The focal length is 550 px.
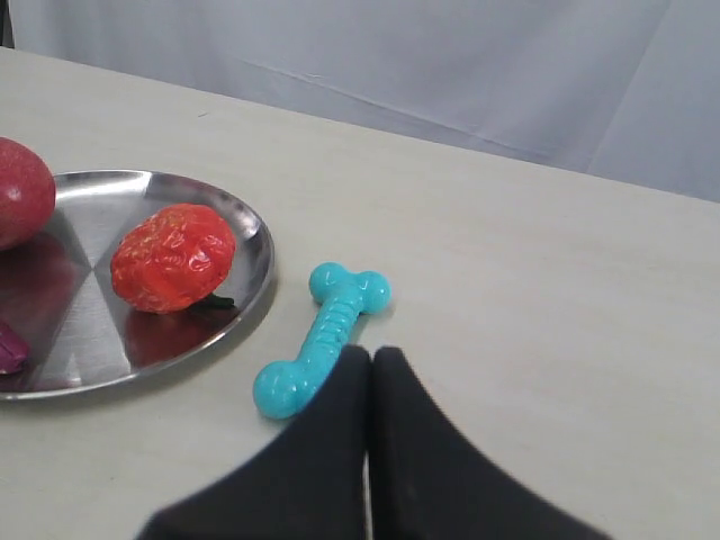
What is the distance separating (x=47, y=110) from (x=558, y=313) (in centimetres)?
59.0

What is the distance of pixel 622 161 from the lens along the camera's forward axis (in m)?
0.957

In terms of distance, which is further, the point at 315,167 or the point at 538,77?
the point at 538,77

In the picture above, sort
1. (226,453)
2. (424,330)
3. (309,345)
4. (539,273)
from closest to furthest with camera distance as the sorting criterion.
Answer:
(226,453) < (309,345) < (424,330) < (539,273)

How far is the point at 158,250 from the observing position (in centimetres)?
34.2

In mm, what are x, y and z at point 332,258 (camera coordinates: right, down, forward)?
(-22, 9, 458)

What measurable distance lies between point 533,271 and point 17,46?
1.108m

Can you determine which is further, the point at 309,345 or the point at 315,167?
the point at 315,167

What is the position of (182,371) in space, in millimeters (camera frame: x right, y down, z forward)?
(-109, 76, 343)

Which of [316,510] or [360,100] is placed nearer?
[316,510]

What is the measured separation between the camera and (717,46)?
828 mm

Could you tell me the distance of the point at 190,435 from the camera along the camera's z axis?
0.307 m

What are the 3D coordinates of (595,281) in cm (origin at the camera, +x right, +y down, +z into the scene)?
(19.9, 2.9, 46.9)

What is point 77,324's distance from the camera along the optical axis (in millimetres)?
364

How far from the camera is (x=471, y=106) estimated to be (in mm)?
1034

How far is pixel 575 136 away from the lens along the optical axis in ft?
3.212

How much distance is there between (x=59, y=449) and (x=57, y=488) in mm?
24

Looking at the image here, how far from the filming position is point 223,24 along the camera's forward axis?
105.9cm

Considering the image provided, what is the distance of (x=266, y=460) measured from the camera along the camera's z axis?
7.2cm

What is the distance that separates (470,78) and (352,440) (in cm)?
100.9

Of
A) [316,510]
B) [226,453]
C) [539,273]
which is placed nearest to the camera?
[316,510]

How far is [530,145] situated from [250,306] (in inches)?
31.15

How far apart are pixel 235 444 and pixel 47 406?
0.356 feet
